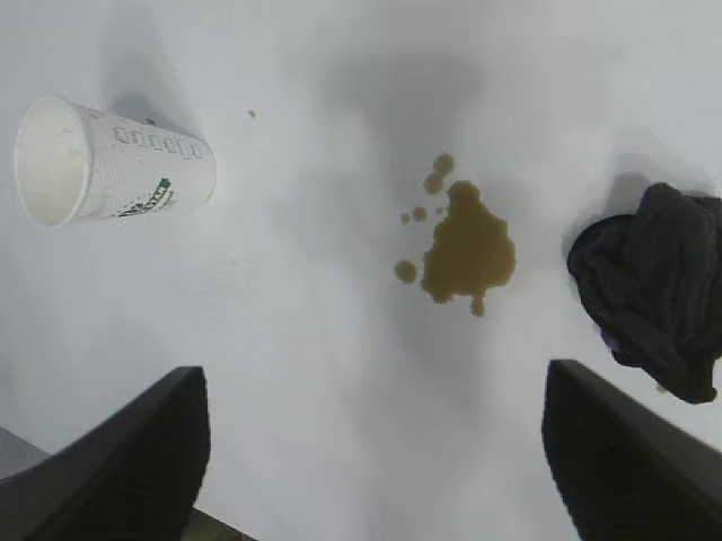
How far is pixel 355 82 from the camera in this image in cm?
37.8

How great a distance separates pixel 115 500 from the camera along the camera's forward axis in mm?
81

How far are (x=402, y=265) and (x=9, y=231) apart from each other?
0.47 metres

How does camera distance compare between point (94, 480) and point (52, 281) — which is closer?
point (94, 480)

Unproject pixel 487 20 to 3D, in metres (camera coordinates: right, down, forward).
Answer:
(0.070, -0.134, 0.329)

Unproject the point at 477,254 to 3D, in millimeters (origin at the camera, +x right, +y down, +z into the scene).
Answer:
(66, -2, 338)

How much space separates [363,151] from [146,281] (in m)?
0.24

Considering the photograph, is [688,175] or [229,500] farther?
[229,500]

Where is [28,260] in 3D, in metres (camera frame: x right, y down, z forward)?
(-0.342, 0.003, 0.595)

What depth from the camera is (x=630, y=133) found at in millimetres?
290

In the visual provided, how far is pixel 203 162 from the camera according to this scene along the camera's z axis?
16.98 inches

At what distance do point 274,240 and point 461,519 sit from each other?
22.3cm

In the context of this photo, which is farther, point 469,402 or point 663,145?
point 469,402

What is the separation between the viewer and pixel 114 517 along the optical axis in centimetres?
8.1

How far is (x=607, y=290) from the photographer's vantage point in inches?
10.20

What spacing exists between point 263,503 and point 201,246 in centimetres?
20.2

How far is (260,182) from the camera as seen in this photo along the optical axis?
42.7 cm

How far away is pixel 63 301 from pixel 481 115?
1.453 ft

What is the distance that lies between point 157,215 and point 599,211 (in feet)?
1.15

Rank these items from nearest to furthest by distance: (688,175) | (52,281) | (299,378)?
(688,175) → (299,378) → (52,281)

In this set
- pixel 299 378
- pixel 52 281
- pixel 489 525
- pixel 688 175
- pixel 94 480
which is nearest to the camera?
pixel 94 480

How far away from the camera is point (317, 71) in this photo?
15.54 inches

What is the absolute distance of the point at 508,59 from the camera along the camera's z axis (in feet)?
1.06
